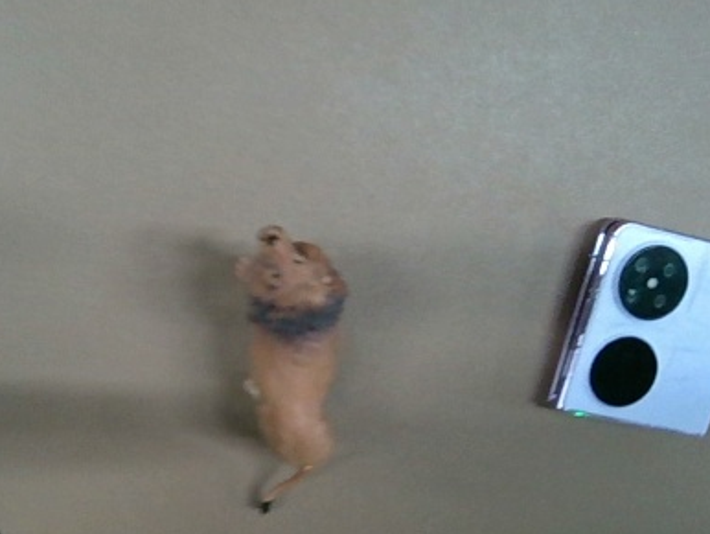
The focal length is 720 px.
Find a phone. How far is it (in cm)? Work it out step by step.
Pixel: (664, 301)
Edge pixels: (629, 422), (684, 237)
Span in pixels = sqrt((684 - 629)**2 + (422 - 237)**2) = 193 px
True span ~ 8.3 cm
Depth = focal length * true span / span in pixels = 720 * 8.3 / 193 = 31.0 cm
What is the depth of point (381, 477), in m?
0.320
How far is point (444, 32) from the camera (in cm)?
28.2
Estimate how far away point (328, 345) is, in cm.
24.9
